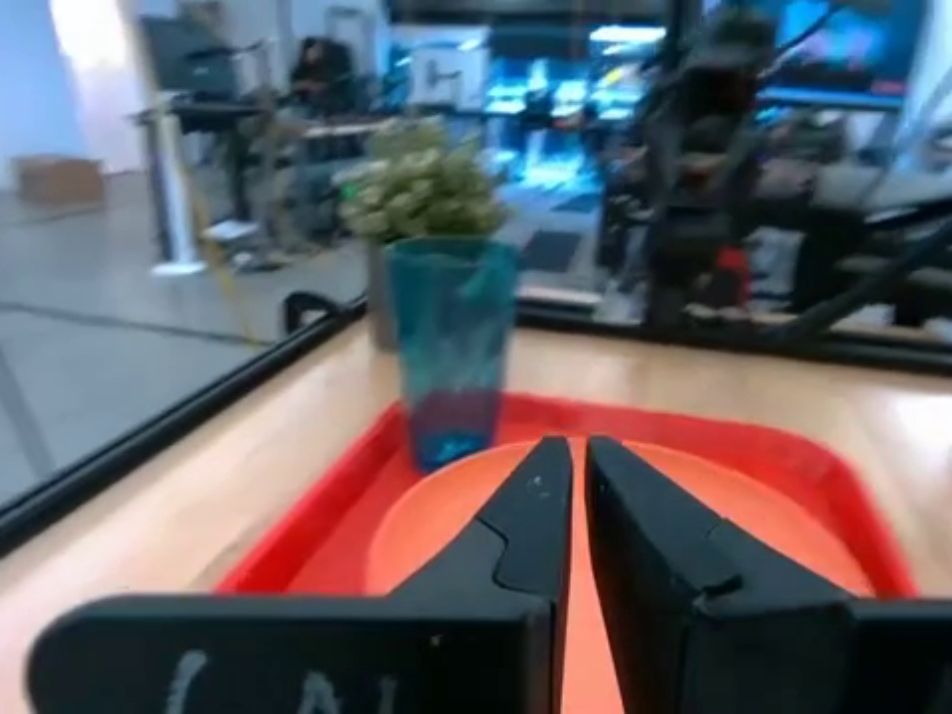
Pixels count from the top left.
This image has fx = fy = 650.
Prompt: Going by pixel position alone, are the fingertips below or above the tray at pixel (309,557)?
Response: The fingertips appear above the tray at pixel (309,557) in the camera image.

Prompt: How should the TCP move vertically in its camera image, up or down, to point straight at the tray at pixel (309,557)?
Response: Looks like down.

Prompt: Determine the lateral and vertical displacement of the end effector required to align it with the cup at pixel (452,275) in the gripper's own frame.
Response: It's 5.1 cm to the left and 2.9 cm down in the gripper's frame.

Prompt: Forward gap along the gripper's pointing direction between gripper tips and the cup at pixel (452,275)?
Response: 29.8 cm ahead.

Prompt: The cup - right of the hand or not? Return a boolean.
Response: false

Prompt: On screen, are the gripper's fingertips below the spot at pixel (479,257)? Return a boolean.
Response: True.

